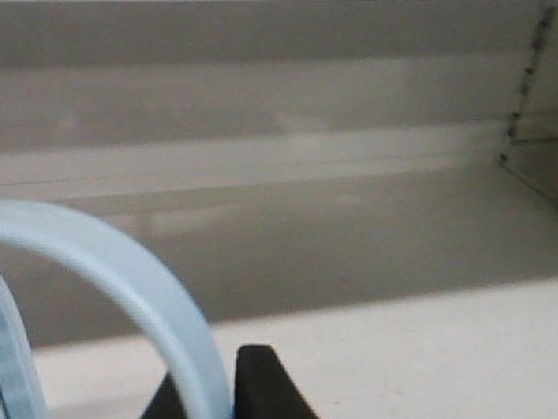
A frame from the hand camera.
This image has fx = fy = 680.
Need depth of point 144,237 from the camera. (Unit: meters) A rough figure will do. 0.58 meters
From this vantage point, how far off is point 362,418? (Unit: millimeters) 437 millimeters
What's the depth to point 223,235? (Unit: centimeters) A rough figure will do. 61 centimeters
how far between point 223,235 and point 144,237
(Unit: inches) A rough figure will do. 3 inches
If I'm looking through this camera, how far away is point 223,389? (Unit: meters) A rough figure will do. 0.10 meters
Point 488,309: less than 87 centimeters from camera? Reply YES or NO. YES
